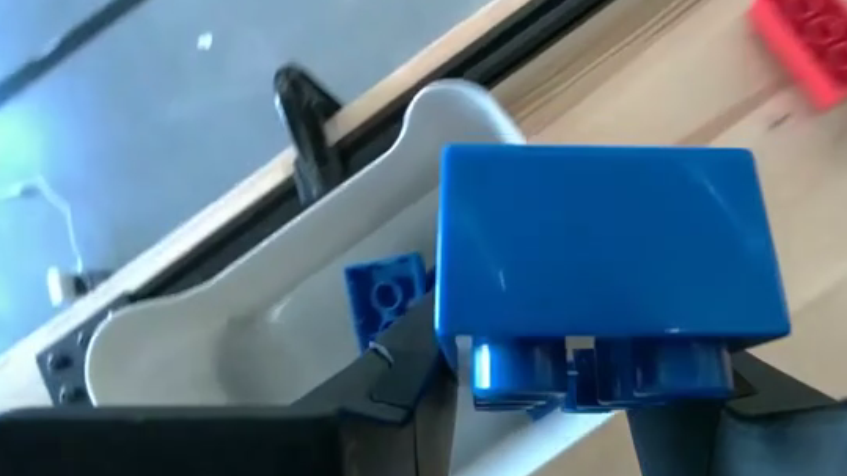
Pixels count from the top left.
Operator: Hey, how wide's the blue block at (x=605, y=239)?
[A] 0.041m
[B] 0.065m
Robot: A
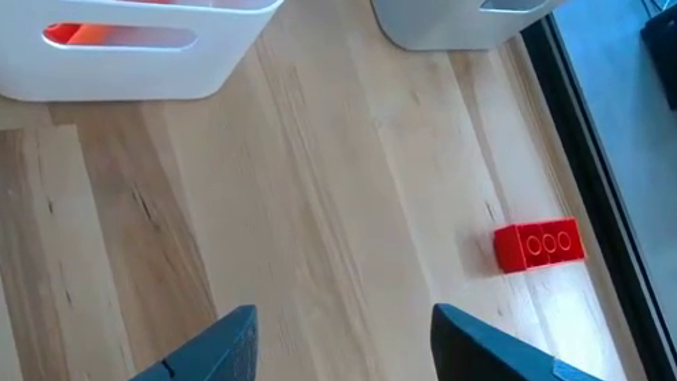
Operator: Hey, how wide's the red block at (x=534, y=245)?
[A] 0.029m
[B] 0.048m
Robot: A
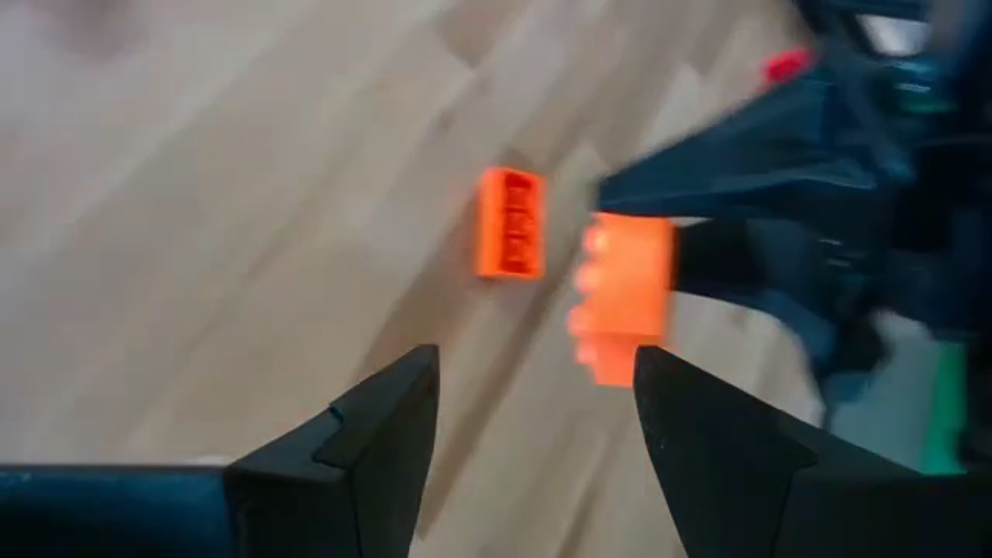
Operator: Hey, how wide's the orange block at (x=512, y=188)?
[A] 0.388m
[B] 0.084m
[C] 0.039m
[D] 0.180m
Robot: C
